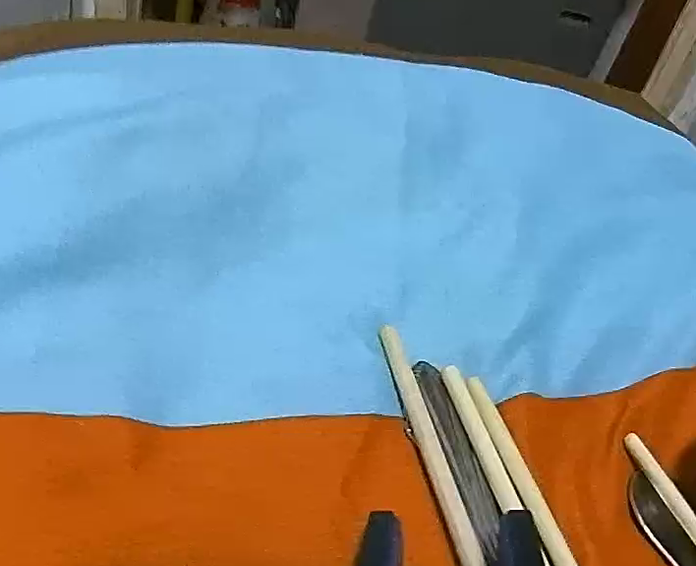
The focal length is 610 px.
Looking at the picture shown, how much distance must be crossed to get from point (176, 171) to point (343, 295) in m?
0.064

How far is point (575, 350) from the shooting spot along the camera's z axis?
0.171 meters

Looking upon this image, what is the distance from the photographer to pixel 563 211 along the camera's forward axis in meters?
0.207

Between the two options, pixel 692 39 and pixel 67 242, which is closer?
pixel 67 242

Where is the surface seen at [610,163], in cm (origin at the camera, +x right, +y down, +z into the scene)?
(10.8, -5.3, 23.5)

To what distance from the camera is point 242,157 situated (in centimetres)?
18.5

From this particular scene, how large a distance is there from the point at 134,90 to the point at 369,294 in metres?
0.108

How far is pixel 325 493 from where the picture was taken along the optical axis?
0.413 feet

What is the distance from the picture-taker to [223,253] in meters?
0.164

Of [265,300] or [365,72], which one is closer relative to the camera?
[265,300]

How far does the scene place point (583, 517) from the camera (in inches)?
5.20

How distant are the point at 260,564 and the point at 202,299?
0.227ft

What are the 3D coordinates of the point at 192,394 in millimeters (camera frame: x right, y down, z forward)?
(-37, 25, 137)

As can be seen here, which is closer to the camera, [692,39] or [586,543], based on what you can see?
[586,543]

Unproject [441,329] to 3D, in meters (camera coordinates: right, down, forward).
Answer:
(0.026, 0.013, 0.165)

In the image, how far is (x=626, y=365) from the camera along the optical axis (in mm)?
172

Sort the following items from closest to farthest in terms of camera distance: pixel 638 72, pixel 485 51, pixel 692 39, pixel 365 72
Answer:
1. pixel 365 72
2. pixel 692 39
3. pixel 638 72
4. pixel 485 51

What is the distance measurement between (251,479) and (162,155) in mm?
103

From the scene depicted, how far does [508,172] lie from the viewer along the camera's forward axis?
0.211 metres

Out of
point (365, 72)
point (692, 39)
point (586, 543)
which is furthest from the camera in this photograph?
point (692, 39)

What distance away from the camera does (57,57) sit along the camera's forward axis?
199mm

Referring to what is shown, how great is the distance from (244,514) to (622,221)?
0.173 metres

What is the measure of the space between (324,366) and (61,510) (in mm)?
72
